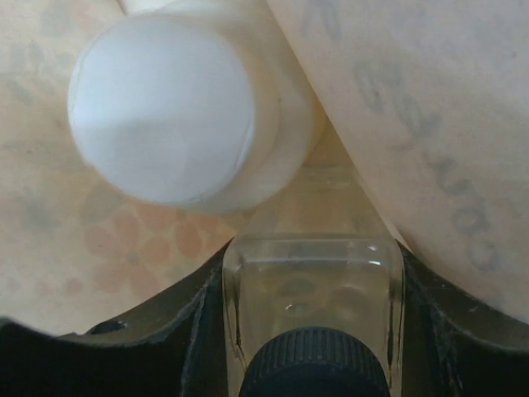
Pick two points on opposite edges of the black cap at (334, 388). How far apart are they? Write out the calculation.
Physical span ≈ 3.2 cm
Endpoints: (241, 388), (387, 388)
Span in the image = 387 − 241 = 146 px
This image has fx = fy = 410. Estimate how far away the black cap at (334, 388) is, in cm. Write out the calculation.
Depth = focal length × physical span / span in the image = 410 × 3.2 / 146 = 9.0 cm
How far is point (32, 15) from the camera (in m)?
0.18
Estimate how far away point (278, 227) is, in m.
0.12
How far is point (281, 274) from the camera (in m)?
0.11
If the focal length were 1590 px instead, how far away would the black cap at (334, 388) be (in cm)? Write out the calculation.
Depth = focal length × physical span / span in the image = 1590 × 3.2 / 146 = 34.8 cm
